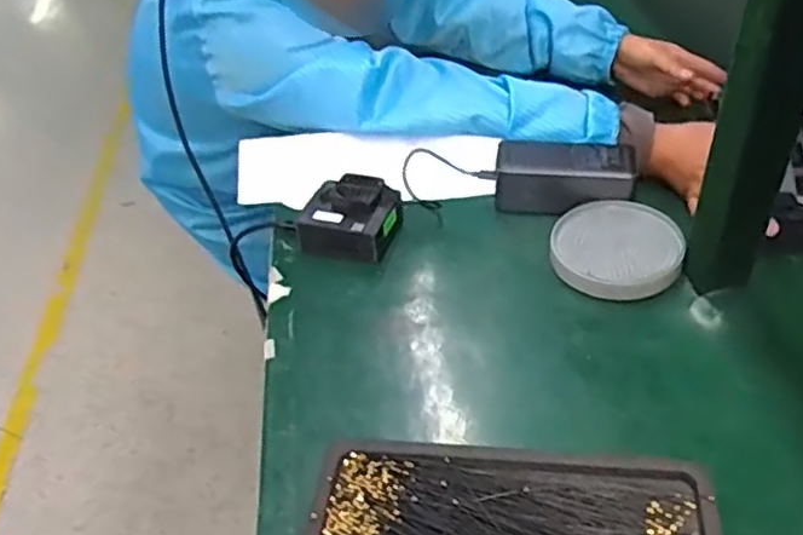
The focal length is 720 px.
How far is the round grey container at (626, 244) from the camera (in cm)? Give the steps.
Edges: (548, 249), (686, 249)
True size ≈ 11.9 cm
Apparent size = 686 - 548 = 138 px
Depth = focal length × true size / apparent size = 720 × 11.9 / 138 = 62.1 cm
